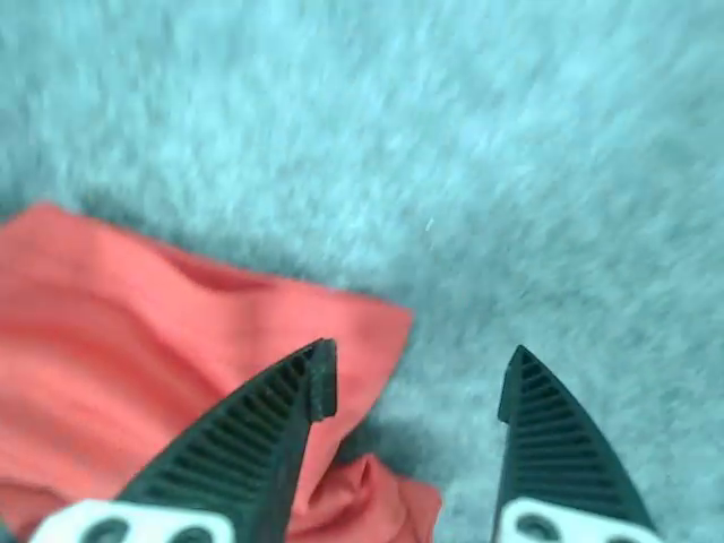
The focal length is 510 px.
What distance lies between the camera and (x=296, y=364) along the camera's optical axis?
11.9 cm

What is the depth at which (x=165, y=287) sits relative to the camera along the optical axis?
13.3cm

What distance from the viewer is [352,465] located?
0.523ft

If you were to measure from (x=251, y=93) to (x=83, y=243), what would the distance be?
58 mm

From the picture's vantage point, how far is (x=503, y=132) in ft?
0.408

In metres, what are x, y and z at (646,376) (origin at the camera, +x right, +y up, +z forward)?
(0.081, -0.031, 0.151)

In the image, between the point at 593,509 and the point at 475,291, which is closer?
the point at 593,509

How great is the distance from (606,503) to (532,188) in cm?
7.8

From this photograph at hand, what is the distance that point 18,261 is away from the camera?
13.0cm

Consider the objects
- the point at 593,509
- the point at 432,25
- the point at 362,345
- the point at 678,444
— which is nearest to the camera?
the point at 593,509

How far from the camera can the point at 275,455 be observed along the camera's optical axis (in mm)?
91

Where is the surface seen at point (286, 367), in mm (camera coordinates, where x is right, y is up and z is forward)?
(-19, -21, 115)

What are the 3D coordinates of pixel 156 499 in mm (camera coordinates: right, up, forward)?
(-33, -35, 78)

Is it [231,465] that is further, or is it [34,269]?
[34,269]

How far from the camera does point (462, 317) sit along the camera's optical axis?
143mm

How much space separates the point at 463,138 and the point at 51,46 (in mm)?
97

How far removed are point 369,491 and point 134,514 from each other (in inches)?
3.76

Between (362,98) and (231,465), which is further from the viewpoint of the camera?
(362,98)

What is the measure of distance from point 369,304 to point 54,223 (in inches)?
3.23

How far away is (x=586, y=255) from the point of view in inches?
5.39

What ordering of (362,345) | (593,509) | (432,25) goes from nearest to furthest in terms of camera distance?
(593,509) < (432,25) < (362,345)

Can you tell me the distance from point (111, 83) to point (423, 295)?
92mm

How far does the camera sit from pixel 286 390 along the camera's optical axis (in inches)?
4.27
